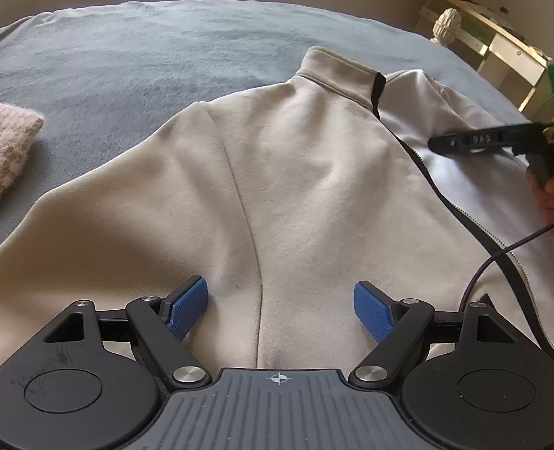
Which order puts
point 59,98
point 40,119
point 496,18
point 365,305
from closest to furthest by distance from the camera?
point 365,305, point 40,119, point 59,98, point 496,18

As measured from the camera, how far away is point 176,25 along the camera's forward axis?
373 mm

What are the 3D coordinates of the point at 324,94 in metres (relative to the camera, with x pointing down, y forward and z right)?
(-0.120, 0.266, 0.044)

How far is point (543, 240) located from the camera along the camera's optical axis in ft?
0.776

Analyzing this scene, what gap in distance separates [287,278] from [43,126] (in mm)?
234

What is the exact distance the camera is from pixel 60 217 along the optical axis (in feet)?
0.417

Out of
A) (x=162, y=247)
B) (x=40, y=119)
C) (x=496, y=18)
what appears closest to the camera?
(x=162, y=247)

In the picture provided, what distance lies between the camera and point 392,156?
0.246 meters

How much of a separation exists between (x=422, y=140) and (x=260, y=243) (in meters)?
0.231

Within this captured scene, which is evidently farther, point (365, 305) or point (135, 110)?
point (135, 110)

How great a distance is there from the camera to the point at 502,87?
1114 millimetres

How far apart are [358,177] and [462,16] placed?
145.8 centimetres

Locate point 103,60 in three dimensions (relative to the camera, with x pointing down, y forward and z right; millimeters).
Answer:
(-187, 277, -201)

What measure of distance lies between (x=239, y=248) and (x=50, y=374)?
0.117 meters

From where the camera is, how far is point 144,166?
17.7 centimetres

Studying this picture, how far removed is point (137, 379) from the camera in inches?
2.42

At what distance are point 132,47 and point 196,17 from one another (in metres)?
0.163

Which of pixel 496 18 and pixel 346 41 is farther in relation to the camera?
pixel 496 18

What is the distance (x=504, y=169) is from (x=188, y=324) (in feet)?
1.068

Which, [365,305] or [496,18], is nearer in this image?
[365,305]

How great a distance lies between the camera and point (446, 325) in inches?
3.47

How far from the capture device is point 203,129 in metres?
0.198

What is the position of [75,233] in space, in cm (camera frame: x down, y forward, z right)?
(0.5, 13.0, -10.1)
